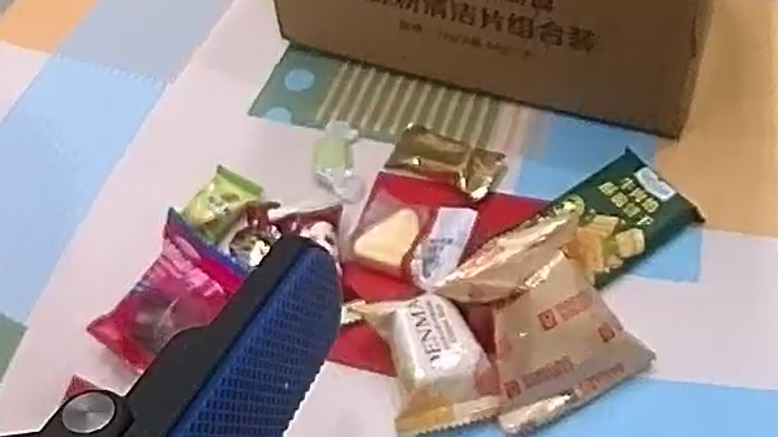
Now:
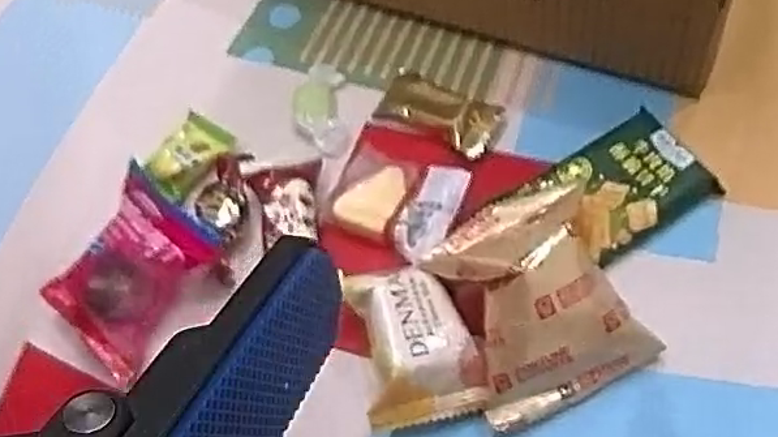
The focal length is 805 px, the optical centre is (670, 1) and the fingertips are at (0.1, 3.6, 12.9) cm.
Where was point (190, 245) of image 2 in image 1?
[228, 281]
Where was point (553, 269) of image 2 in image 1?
[553, 287]
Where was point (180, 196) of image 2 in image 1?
[215, 239]
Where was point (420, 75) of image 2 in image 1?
[426, 127]
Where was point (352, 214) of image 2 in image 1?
[372, 252]
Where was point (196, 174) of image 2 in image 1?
[228, 220]
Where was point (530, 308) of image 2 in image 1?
[534, 321]
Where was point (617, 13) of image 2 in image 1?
[600, 66]
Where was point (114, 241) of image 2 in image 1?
[158, 280]
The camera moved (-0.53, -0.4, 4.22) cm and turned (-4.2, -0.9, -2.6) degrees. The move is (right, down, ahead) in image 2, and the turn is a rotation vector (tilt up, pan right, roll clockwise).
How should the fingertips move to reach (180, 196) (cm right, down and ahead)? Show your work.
In image 1: (215, 239)
Lens distortion: large, but it mostly cancels out here
Without the rotation = (215, 239) rotated by (4.2, 0.9, 2.6) degrees = (231, 154)
Shift in x = 231 - 180 = 51 px
Pixels from centre = 231 - 670 = -439 px
Depth = (focal length * move right - pixels from centre * move ahead) / shift = (805 * (-0.53) - (-439) * 4.22) / 51 = (-426.65 - (-1852.58)) / 51 = 1425.93 / 51 = 28.0 cm
Right of the camera ~ -20.1 cm
Down from the camera ~ 8.0 cm
Offset = (right, down, depth) - fingertips = (-20.1, 8.0, 28.0) - (0.1, 3.6, 12.9) = (-20.2, 4.4, 15.1) cm
If I closed now, would that point be between the fingertips? no
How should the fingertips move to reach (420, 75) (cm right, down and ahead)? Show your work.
In image 1: (426, 127)
Lens distortion: too large to triangulate
Estimated depth ~ 34.8 cm
Right of the camera ~ -11.2 cm
Down from the camera ~ 3.3 cm
Offset = (right, down, depth) - fingertips = (-11.2, 3.3, 34.8) - (0.1, 3.6, 12.9) = (-11.3, -0.3, 21.9) cm
If I closed now, would that point be between the fingertips? no
